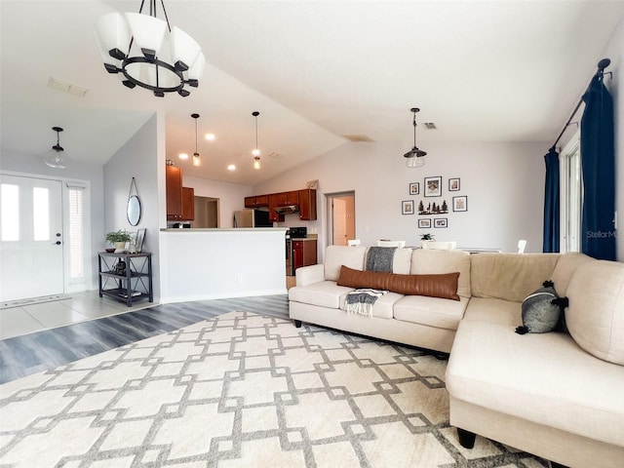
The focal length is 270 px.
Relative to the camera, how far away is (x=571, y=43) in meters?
2.02

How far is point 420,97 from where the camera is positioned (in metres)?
3.27

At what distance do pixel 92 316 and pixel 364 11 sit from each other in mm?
4453

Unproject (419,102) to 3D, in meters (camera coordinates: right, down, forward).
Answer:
(1.37, -1.66, 3.45)

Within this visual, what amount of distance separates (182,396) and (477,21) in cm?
325

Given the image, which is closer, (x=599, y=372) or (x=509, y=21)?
(x=599, y=372)

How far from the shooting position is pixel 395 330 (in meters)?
2.36

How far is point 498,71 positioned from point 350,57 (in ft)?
4.43

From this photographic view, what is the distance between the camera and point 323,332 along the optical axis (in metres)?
2.83

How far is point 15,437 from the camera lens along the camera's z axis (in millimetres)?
1427

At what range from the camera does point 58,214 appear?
191 inches

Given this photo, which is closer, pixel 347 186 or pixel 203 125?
pixel 203 125

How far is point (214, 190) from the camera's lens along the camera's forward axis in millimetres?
7211

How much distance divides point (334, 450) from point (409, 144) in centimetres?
536

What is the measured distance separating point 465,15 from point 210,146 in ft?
15.3

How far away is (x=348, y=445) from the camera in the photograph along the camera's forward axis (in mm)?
1344

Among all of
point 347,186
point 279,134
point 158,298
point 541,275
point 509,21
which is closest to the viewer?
point 509,21

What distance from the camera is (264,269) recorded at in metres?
4.56

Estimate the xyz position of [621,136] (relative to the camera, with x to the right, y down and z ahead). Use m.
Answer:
(1.99, -0.63, 1.75)

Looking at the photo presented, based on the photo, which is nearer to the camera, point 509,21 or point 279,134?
point 509,21

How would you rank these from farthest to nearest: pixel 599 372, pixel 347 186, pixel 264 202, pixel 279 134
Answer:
1. pixel 264 202
2. pixel 347 186
3. pixel 279 134
4. pixel 599 372

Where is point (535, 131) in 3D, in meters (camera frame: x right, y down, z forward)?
(3.19, -1.47, 3.88)

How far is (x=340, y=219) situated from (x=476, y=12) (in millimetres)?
5668
